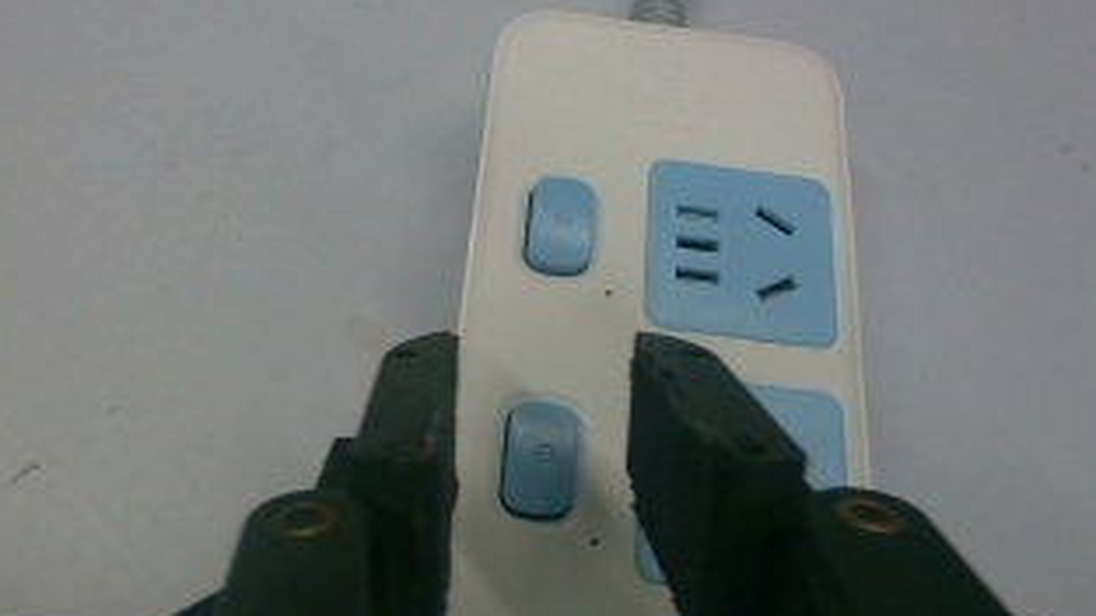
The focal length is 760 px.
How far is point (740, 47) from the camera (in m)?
0.154
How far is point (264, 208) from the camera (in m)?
0.167
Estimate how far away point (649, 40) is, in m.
0.153
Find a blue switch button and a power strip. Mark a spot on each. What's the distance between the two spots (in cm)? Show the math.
Blue switch button: pixel (565, 204), depth ≈ 13.6 cm
Power strip: pixel (663, 197), depth ≈ 13.9 cm
Offset in the image plane ≈ 1.8 cm
Depth offset = 13.9 - 13.6 = 0.3 cm
Total distance = sqrt(offset in the image plane^2 + depth offset^2) = sqrt(1.8^2 + 0.3^2) = 1.8 cm
